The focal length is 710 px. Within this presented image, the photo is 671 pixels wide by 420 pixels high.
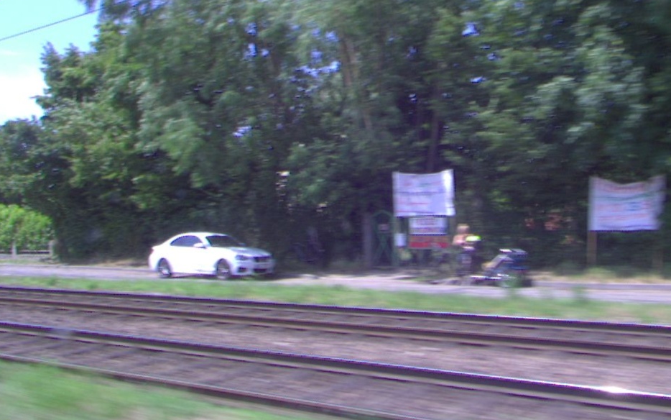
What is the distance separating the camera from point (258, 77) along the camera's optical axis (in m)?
25.3

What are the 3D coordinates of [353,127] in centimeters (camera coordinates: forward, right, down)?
(2433, 67, -270)

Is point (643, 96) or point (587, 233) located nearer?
point (643, 96)

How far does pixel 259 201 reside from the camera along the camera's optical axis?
2569cm

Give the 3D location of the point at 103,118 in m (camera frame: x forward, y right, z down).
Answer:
(29.51, -9.14, -3.49)

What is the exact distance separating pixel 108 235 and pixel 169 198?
445 cm

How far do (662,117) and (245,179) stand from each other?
48.0 feet

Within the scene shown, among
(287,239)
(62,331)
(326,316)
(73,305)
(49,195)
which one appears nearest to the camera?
(62,331)

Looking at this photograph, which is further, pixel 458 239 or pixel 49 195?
pixel 49 195

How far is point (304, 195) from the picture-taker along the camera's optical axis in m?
22.4

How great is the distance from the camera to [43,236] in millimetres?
35186

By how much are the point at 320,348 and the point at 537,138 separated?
12.2 metres

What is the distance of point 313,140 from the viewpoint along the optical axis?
23775 millimetres

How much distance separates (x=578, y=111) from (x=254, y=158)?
12234 millimetres

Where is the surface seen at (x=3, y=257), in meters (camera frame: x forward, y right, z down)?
(36.46, -15.97, 2.28)

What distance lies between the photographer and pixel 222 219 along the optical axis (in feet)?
89.2

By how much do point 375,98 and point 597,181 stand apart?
8.63 meters

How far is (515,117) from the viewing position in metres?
20.7

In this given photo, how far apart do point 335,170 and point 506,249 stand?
5.87 metres

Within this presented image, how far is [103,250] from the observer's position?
3192 cm

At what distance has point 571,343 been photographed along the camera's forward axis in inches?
308

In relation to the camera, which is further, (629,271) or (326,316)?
(629,271)

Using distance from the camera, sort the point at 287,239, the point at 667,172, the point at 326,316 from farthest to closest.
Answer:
the point at 287,239 → the point at 667,172 → the point at 326,316
